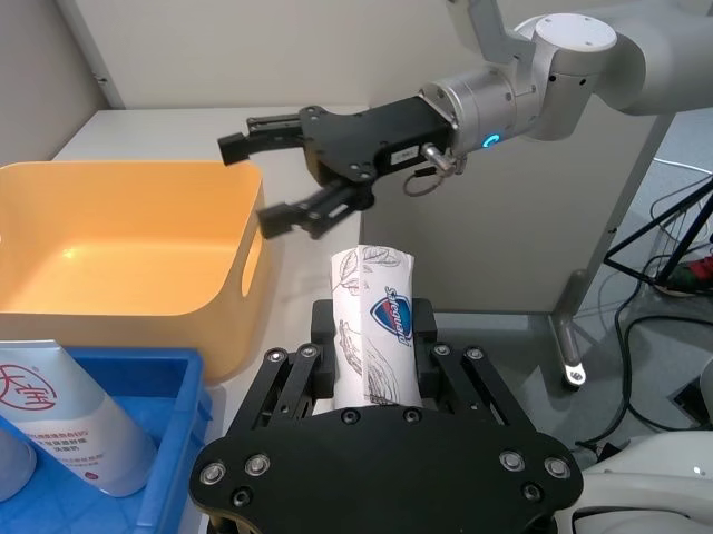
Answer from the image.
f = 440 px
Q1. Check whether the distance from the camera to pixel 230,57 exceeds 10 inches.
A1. yep

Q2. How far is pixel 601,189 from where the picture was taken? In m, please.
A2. 1.022 meters

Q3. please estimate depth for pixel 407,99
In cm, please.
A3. 31.1 centimeters

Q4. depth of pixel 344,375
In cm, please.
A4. 14.9 centimeters

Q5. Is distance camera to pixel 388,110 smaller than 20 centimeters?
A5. nope

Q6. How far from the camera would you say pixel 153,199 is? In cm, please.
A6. 50.4 centimeters

